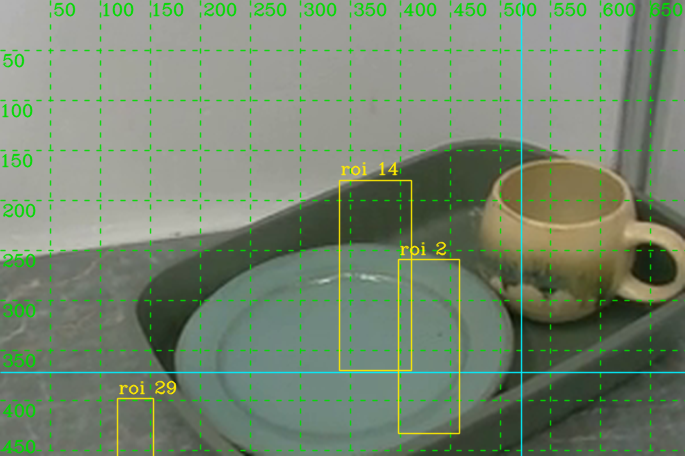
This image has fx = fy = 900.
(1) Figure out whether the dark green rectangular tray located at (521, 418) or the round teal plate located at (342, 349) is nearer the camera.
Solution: the dark green rectangular tray
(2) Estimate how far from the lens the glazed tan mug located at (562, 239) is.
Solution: 21.8 inches
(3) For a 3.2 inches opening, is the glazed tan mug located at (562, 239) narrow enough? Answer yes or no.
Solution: no
